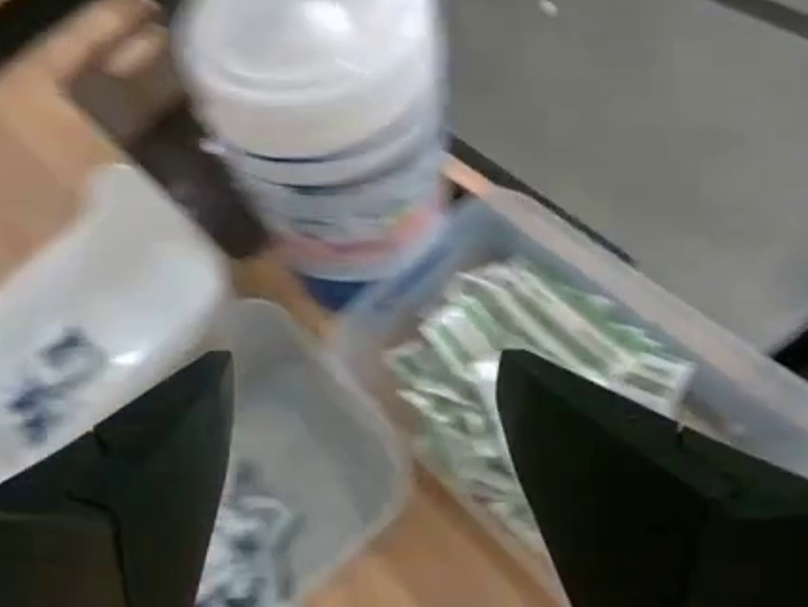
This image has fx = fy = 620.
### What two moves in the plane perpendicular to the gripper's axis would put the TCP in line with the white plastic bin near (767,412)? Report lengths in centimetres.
Right 20.4 centimetres, down 11.1 centimetres.

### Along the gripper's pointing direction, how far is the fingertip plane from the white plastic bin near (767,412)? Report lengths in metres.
~0.152 metres.

